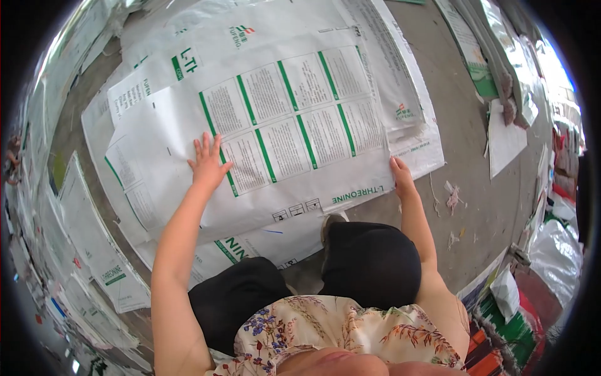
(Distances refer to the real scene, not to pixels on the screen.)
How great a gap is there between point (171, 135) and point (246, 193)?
30.6cm

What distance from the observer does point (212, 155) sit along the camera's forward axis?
48.7cm

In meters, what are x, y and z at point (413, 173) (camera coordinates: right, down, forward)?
(0.431, -0.090, 0.617)

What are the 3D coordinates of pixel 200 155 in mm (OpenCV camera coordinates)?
(-268, -121, 484)

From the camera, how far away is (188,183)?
518 millimetres

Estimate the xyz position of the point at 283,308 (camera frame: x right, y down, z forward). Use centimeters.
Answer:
(-2.0, 17.1, 26.4)

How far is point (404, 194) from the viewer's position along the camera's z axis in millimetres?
483

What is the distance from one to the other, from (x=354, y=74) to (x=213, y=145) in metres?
0.456

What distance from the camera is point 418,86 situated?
1.649 ft

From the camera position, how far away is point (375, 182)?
1.865ft

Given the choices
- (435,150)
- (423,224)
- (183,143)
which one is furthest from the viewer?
(435,150)

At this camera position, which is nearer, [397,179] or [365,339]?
[365,339]

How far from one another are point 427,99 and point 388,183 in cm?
37.3

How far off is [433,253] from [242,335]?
1.436 feet

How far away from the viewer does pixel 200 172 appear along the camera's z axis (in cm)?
44.8

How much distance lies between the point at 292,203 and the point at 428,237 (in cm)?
40.8

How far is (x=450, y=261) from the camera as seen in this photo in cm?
82.2

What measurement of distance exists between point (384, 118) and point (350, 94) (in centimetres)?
12.5

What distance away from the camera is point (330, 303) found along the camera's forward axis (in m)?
0.251

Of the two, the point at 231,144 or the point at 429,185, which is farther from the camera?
the point at 429,185

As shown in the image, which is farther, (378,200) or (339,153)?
(378,200)

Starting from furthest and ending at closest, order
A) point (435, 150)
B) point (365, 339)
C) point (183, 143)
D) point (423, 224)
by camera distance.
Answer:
point (435, 150) > point (183, 143) > point (423, 224) > point (365, 339)

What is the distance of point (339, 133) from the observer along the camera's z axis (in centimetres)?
51.9
